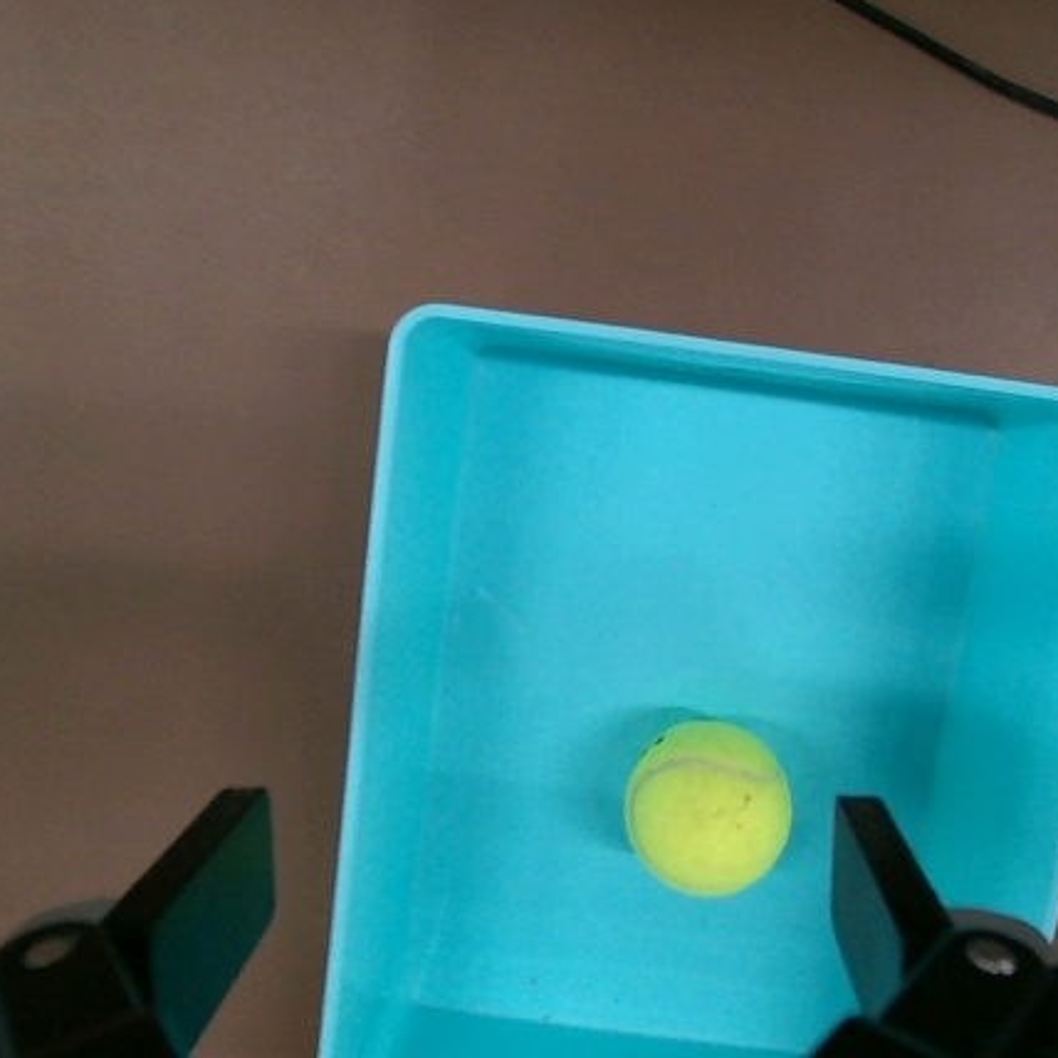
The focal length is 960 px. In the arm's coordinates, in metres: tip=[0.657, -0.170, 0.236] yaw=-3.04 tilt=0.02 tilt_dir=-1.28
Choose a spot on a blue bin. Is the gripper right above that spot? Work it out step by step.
Blue bin: at (636, 532)
Where the gripper would land: (595, 556)
Offset right in the picture ≈ 0.017 m
Offset up in the picture ≈ 0.009 m
Picture right, in the arm's axes = (cos(yaw), sin(yaw)) = (cos(-3.04), sin(-3.04)) = (-0.995, -0.101)
Picture up, in the arm's axes = (-sin(yaw), cos(yaw)) = (0.101, -0.995)
Move = offset right * picture right + offset up * picture up = 0.017 * (-0.995, -0.101) + 0.009 * (0.101, -0.995) = (-0.016, -0.011) m
Goal = tip + move = (0.657, -0.170) + (-0.016, -0.011) = (0.641, -0.181) m
Distance to move = sqrt((-0.016)^2 + (-0.011)^2) = 0.019 m
Lined up (within 0.02 m)? 0.019 < 0.02, so yes
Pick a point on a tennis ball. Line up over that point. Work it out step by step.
Tennis ball: at (708, 804)
Where the gripper would land: (595, 556)
Offset right in the picture ≈ 0.042 m
Offset up in the picture ≈ -0.083 m
Picture right, in the arm's axes = (cos(yaw), sin(yaw)) = (cos(-3.04), sin(-3.04)) = (-0.995, -0.101)
Picture up, in the arm's axes = (-sin(yaw), cos(yaw)) = (0.101, -0.995)
Move = offset right * picture right + offset up * picture up = 0.042 * (-0.995, -0.101) + (-0.083) * (0.101, -0.995) = (-0.050, 0.078) m
Goal = tip + move = (0.657, -0.170) + (-0.050, 0.078) = (0.607, -0.092) m
Distance to move = sqrt((-0.050)^2 + 0.078^2) = 0.093 m
Already lined up (within 0.02 m)? 0.093 >= 0.02, so no
